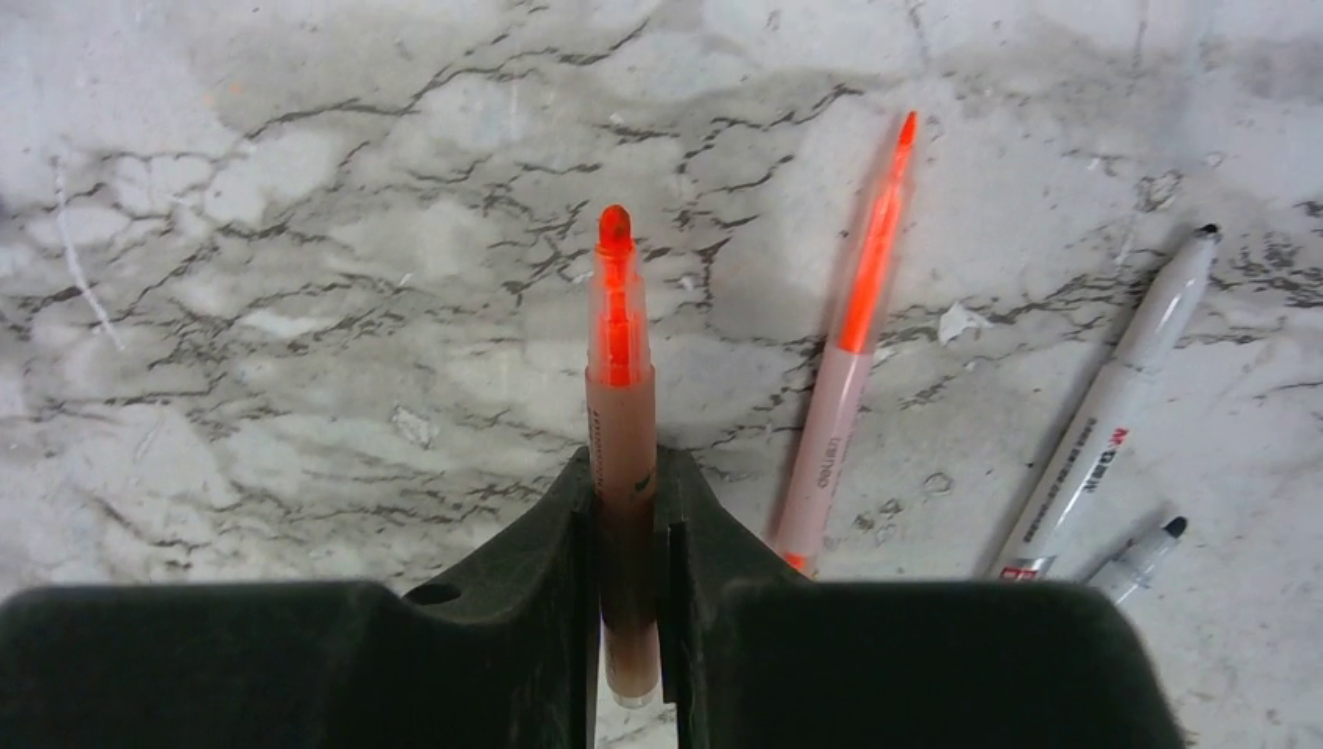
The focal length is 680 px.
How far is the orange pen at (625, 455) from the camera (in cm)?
11.5
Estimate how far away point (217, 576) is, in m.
0.179
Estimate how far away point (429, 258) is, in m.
0.144
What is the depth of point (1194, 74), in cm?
12.0
